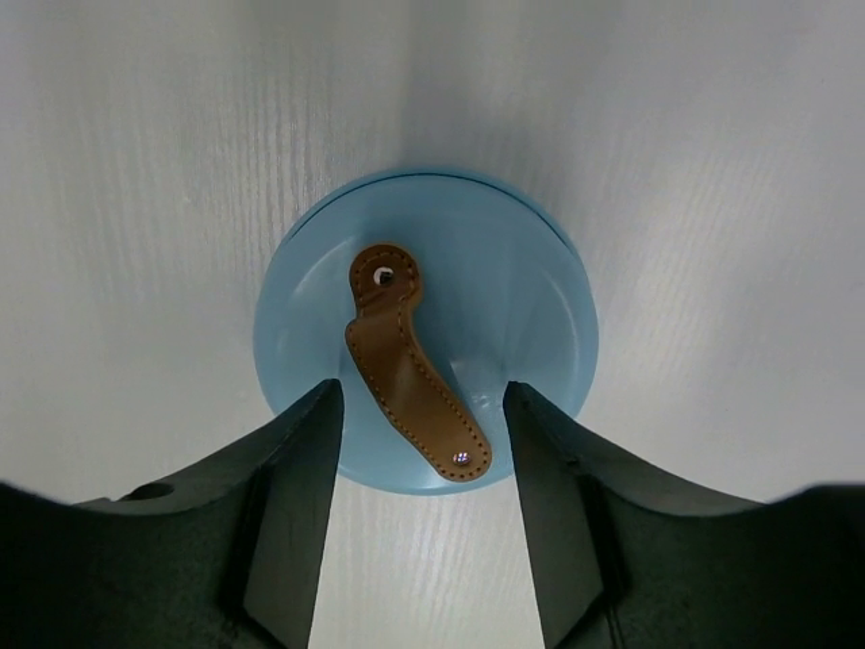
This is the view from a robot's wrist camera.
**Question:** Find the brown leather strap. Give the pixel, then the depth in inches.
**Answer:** (x=410, y=361), 6 inches

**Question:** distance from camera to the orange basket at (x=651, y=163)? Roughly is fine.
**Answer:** not in this picture

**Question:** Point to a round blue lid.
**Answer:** (x=427, y=325)

